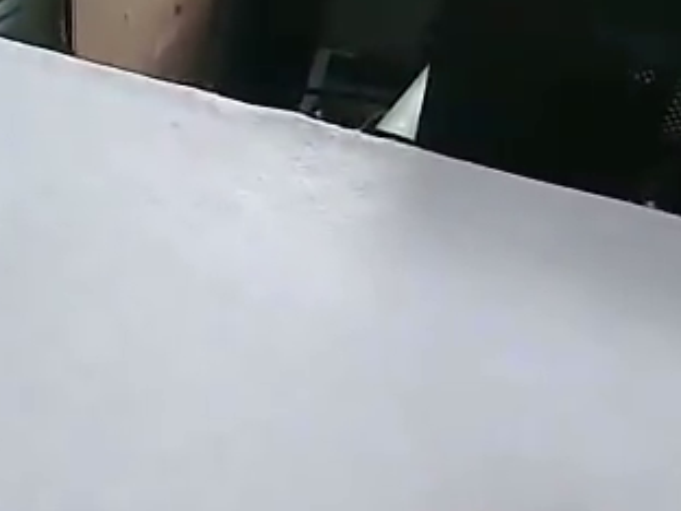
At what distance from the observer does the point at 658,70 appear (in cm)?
60.6

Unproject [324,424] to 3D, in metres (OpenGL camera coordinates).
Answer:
(-0.005, -0.055, -0.317)

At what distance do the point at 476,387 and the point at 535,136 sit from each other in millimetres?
334

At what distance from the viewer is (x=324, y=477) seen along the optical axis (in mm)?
298

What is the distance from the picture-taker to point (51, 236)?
0.376 metres

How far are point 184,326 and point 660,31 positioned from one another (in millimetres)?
378

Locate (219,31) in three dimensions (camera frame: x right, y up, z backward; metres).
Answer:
(-0.185, 0.338, -1.527)

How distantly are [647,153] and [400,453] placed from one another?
0.383 metres

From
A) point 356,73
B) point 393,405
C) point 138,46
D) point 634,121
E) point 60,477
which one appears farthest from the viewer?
point 356,73

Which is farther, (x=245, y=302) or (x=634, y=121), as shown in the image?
(x=634, y=121)

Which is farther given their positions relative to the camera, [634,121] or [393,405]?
[634,121]

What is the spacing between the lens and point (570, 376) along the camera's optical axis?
0.361m

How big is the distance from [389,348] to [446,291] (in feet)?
0.156

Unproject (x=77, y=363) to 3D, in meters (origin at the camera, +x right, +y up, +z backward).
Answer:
(-0.087, -0.036, -0.320)

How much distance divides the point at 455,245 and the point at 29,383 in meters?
0.191

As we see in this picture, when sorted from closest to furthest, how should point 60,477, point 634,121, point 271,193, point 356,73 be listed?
point 60,477 < point 271,193 < point 634,121 < point 356,73

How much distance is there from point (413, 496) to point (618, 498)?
6.8cm

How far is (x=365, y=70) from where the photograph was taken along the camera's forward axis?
1.864m

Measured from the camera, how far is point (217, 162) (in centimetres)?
44.3

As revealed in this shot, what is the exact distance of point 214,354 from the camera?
1.102 ft

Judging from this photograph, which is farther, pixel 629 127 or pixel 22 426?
pixel 629 127

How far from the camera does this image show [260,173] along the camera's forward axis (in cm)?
44.2

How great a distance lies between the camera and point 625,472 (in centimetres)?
32.4
